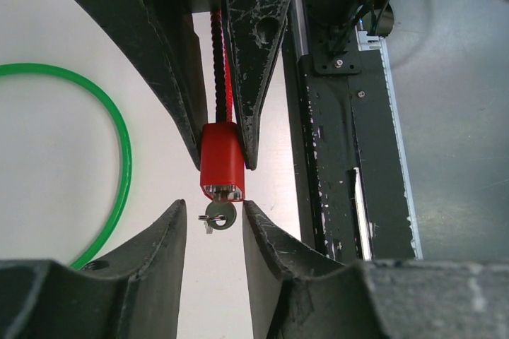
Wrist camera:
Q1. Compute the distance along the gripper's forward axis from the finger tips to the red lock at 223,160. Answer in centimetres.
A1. 0.7 centimetres

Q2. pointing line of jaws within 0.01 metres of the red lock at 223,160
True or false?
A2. false

